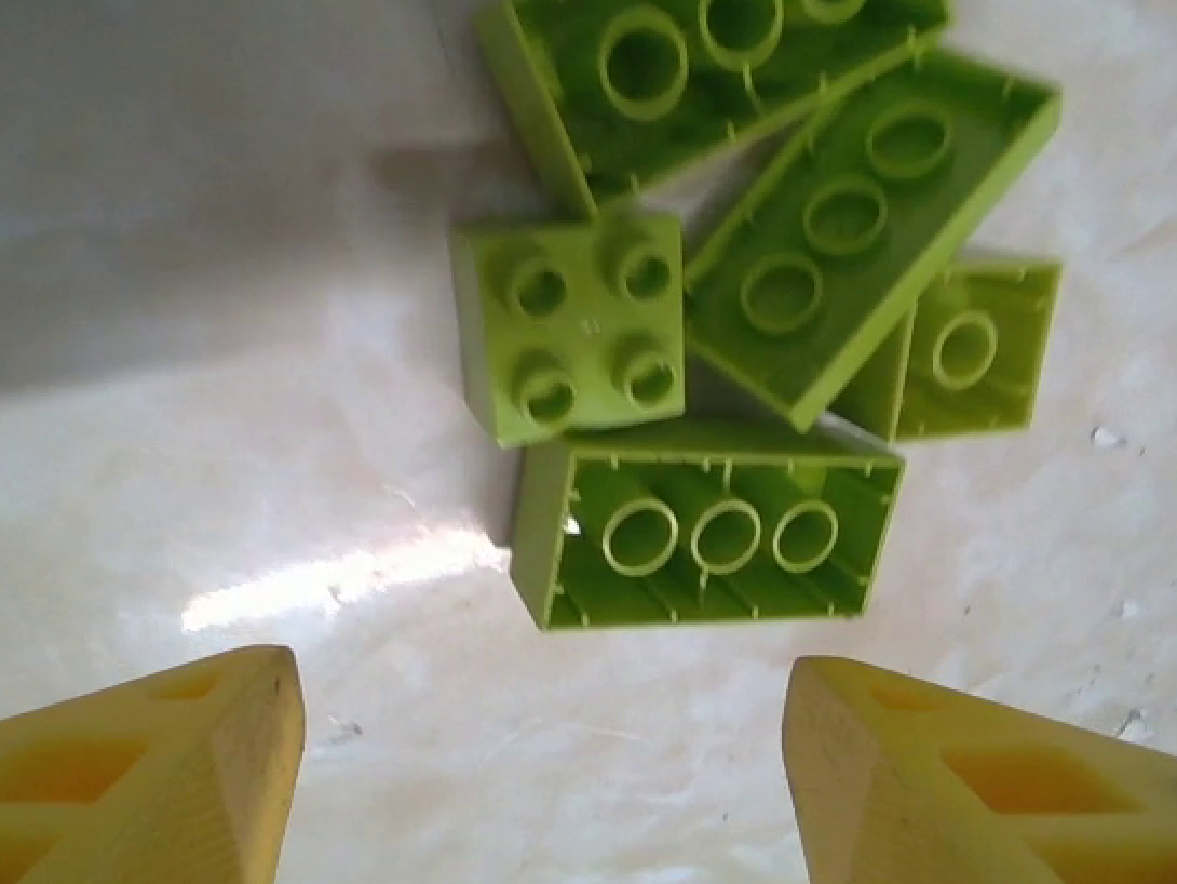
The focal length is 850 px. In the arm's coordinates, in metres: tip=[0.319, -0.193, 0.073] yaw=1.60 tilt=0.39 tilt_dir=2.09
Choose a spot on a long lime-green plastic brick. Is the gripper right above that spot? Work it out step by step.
Long lime-green plastic brick: at (698, 31)
Going straight down, the gripper lands at: (429, 493)
Gap right in the picture ≈ 0.034 m
Gap up in the picture ≈ 0.074 m
Picture right, in the arm's axes = (cos(yaw), sin(yaw)) = (cos(1.60), sin(1.60)) = (-0.029, 1.000)
Picture up, in the arm's axes = (-sin(yaw), cos(yaw)) = (-1.000, -0.029)
Move = gap right × picture right + gap up × picture up = 0.034 × (-0.029, 1.000) + 0.074 × (-1.000, -0.029) = (-0.075, 0.032) m
Goal = tip + move = (0.319, -0.193) + (-0.075, 0.032) = (0.244, -0.161) m
Length of the move = √((-0.075)² + 0.032²) = 0.082 m
Lined up (within 0.02 m)? 0.082 ≥ 0.02, so no
